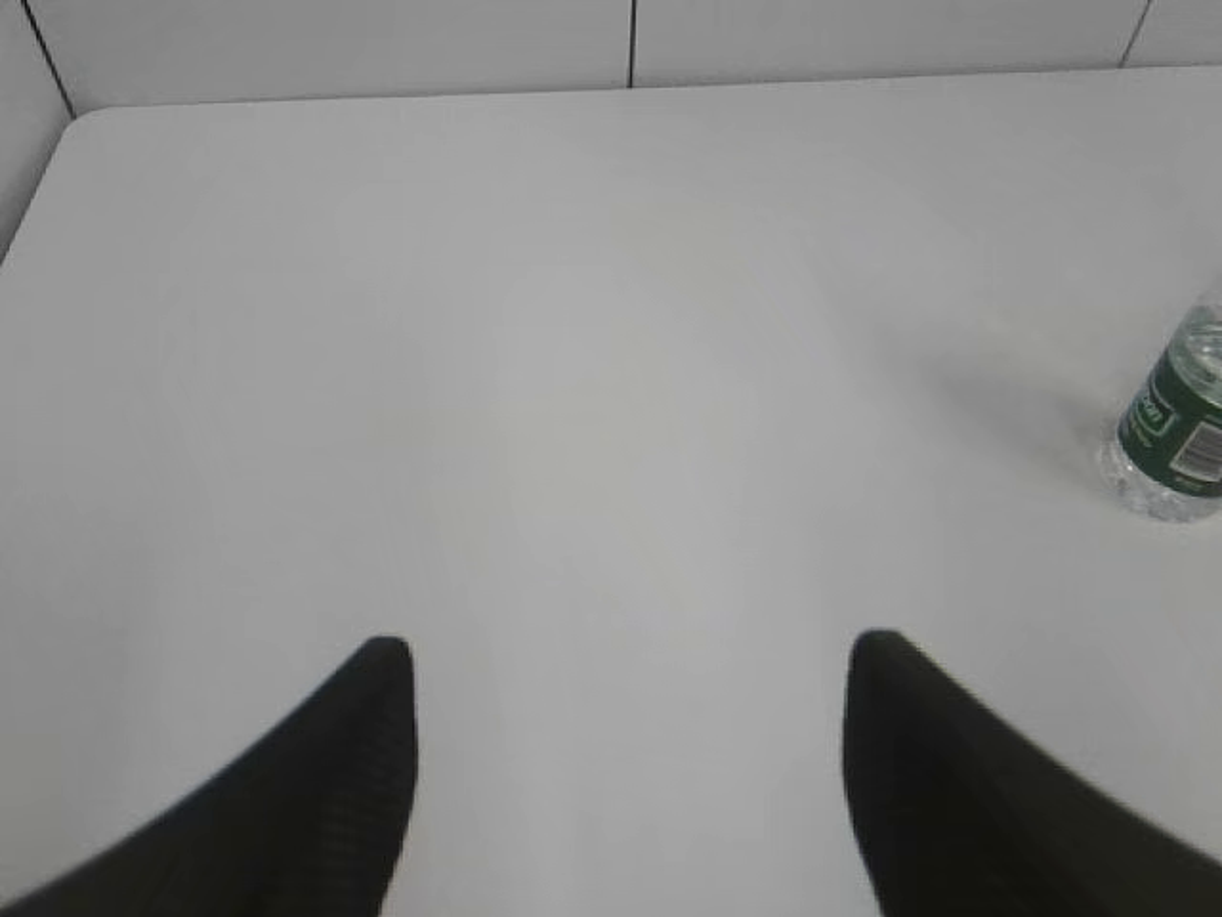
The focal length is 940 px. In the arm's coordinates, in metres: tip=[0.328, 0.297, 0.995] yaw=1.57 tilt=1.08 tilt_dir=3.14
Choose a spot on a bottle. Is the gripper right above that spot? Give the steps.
Bottle: at (1182, 426)
Going straight down, the gripper lands: below the picture
Gap right in the picture ≈ 0.248 m
Gap up in the picture ≈ 0.224 m
Picture right, in the arm's axes = (cos(yaw), sin(yaw)) = (cos(1.57), sin(1.57)) = (0.001, 1.000)
Picture up, in the arm's axes = (-sin(yaw), cos(yaw)) = (-1.000, 0.001)
Move = gap right × picture right + gap up × picture up = 0.248 × (0.001, 1.000) + 0.224 × (-1.000, 0.001) = (-0.224, 0.248) m
Target = tip + move = (0.328, 0.297) + (-0.224, 0.248) = (0.104, 0.545) m
Distance to move = √((-0.224)² + 0.248²) = 0.334 m
Lined up (within 0.02 m)? 0.334 ≥ 0.02, so no
